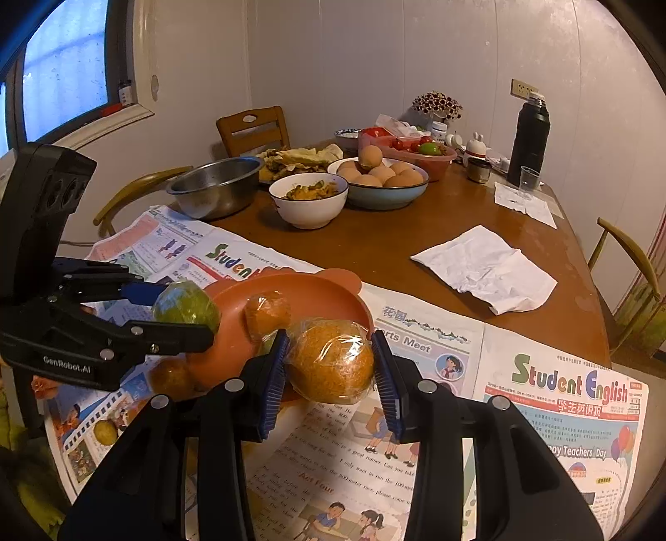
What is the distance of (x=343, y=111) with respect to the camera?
1.027 meters

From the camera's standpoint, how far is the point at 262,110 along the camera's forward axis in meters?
1.069

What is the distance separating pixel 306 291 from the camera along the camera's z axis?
0.808 ft

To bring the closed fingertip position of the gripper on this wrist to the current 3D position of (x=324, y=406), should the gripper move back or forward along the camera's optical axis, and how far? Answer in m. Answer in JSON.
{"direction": "forward", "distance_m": 0.044}

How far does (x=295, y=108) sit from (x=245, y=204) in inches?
39.73

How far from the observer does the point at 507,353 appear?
0.629ft

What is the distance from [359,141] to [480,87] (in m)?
0.643

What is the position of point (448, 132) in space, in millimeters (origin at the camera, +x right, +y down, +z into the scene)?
(495, -596, 866)

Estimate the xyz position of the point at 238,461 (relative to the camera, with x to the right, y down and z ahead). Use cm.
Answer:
(-2.4, 4.9, 5.0)

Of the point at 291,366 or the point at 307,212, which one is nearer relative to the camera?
the point at 291,366

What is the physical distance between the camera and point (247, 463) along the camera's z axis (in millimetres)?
136

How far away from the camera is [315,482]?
12.8 cm

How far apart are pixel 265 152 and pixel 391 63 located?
2.441ft

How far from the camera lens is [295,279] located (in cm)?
24.9

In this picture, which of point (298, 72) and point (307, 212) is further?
point (298, 72)

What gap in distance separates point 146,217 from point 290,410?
50.7cm

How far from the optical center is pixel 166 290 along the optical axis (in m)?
0.153

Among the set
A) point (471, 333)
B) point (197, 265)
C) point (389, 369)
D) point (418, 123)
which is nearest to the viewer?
point (389, 369)

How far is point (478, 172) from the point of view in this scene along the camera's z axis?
1.733ft

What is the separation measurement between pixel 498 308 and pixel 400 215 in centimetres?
23.0

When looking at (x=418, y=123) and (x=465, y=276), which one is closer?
(x=465, y=276)

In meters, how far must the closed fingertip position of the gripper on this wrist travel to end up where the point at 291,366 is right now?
0.035

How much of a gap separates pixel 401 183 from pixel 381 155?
80 mm

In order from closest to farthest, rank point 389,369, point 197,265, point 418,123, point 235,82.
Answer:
point 389,369, point 197,265, point 418,123, point 235,82

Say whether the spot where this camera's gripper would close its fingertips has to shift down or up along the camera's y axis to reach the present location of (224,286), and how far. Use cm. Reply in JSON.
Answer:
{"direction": "up", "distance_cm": 2.5}

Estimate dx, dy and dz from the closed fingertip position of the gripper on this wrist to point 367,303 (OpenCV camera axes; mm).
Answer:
(35, -8, 121)

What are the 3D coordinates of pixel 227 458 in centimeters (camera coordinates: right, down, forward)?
(-2.6, 4.6, 4.8)
